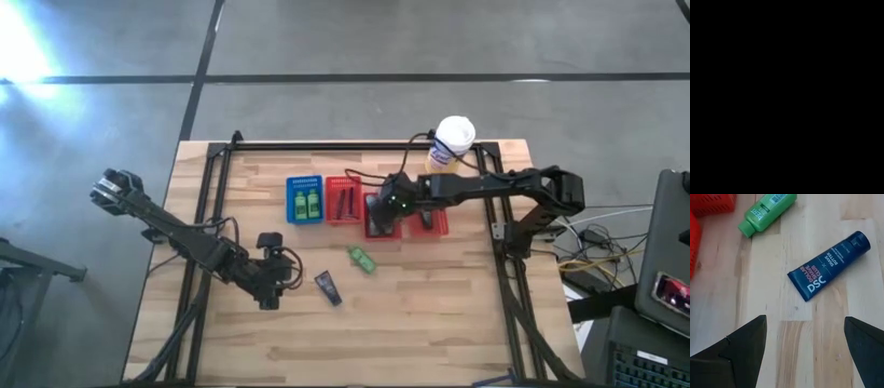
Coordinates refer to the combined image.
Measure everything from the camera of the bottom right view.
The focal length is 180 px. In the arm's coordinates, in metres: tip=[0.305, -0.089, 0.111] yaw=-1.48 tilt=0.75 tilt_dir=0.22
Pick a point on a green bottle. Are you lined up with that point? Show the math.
Green bottle: at (767, 213)
Where the gripper would land if lowered straight down: (809, 341)
Offset right in the picture ≈ -0.050 m
Offset up in the picture ≈ 0.172 m
Picture right, in the arm's axes = (cos(yaw), sin(yaw)) = (cos(-1.48), sin(-1.48)) = (0.091, -0.996)
Picture up, in the arm's axes = (-sin(yaw), cos(yaw)) = (0.996, 0.091)
Move = offset right × picture right + offset up × picture up = -0.050 × (0.091, -0.996) + 0.172 × (0.996, 0.091) = (0.167, 0.065) m
Target = tip + move = (0.305, -0.089) + (0.167, 0.065) = (0.472, -0.024) m
Distance to move = √(0.167² + 0.065²) = 0.179 m
Lined up (within 0.02 m)? 0.179 ≥ 0.02, so no
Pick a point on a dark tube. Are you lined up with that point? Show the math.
Dark tube: at (829, 272)
Where the gripper would land if lowered straight down: (809, 341)
Offset right in the picture ≈ 0.027 m
Offset up in the picture ≈ 0.080 m
Picture right, in the arm's axes = (cos(yaw), sin(yaw)) = (cos(-1.48), sin(-1.48)) = (0.091, -0.996)
Picture up, in the arm's axes = (-sin(yaw), cos(yaw)) = (0.996, 0.091)
Move = offset right × picture right + offset up × picture up = 0.027 × (0.091, -0.996) + 0.080 × (0.996, 0.091) = (0.082, -0.020) m
Target = tip + move = (0.305, -0.089) + (0.082, -0.020) = (0.387, -0.109) m
Distance to move = √(0.082² + (-0.020)²) = 0.084 m
Lined up (within 0.02 m)? 0.084 ≥ 0.02, so no
